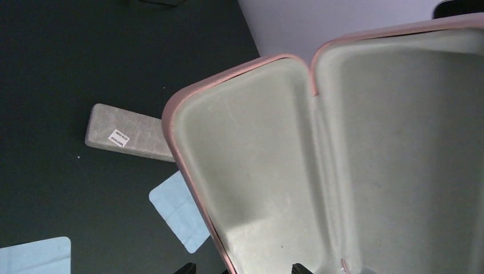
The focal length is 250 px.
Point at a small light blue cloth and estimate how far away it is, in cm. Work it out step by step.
Pixel: (172, 200)
Edge pixels: (162, 183), (204, 241)
Size in pixels = sqrt((204 - 162)^2 + (241 - 183)^2) = 72 px
Real size: about 13.8 cm
Distance = focal length * real size / size in pixels = 250 * 13.8 / 72 = 47.9 cm
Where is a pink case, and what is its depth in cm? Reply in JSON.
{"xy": [355, 160], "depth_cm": 12.5}
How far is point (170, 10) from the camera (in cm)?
57.8
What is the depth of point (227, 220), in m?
0.124
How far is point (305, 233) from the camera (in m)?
0.157
